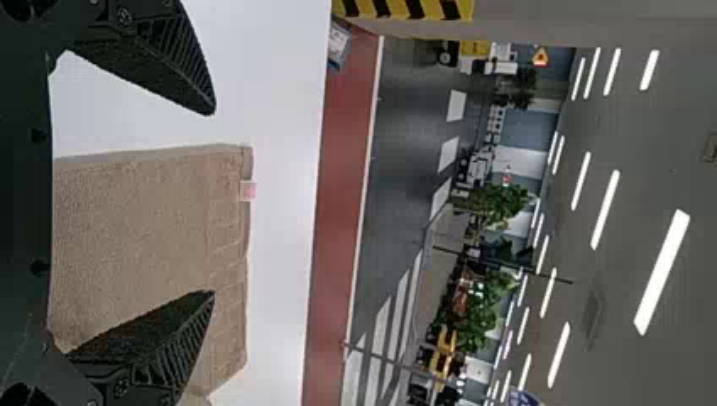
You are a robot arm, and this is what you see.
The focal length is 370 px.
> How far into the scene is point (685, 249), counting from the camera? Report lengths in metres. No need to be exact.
3.2
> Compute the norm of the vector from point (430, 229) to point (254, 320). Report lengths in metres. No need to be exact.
6.4
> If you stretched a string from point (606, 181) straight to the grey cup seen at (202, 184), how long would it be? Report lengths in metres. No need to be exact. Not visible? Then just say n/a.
n/a
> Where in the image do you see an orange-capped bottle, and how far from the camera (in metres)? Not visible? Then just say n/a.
n/a
